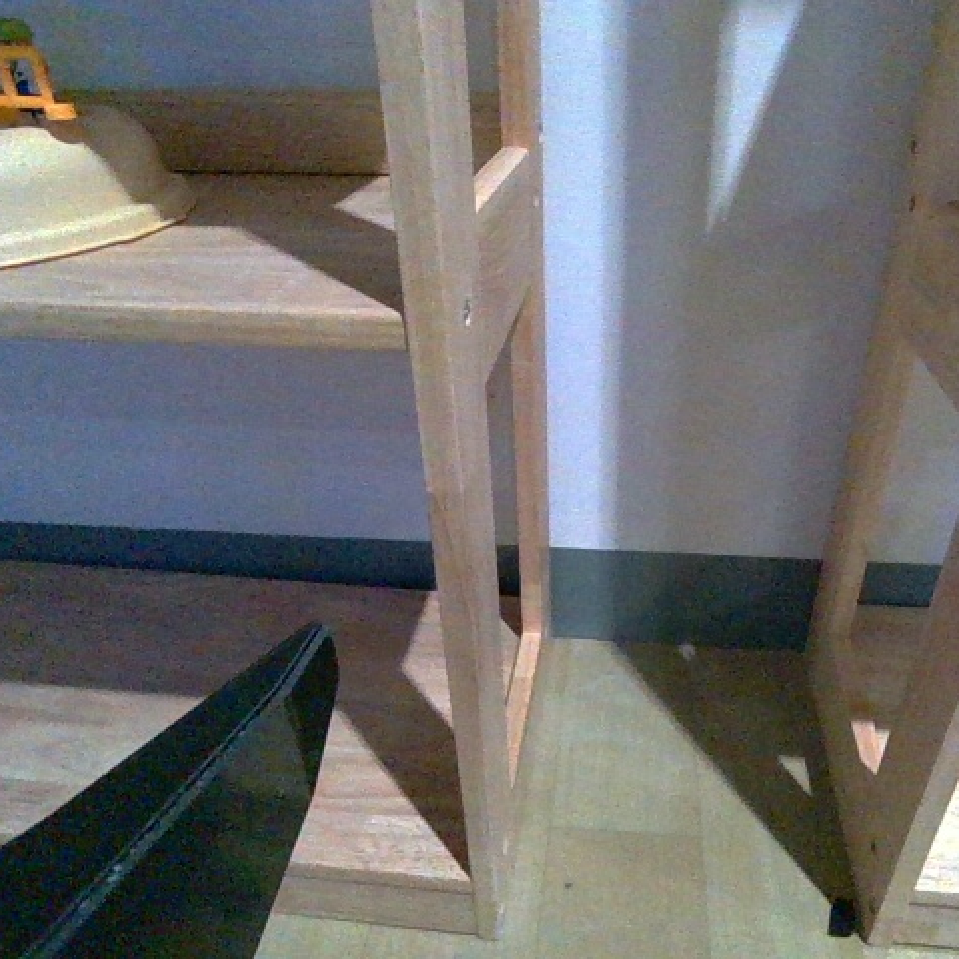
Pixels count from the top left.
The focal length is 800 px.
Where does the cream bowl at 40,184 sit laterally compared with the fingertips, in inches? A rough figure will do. 10 inches left
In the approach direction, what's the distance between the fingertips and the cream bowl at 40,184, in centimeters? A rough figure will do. around 32 centimeters
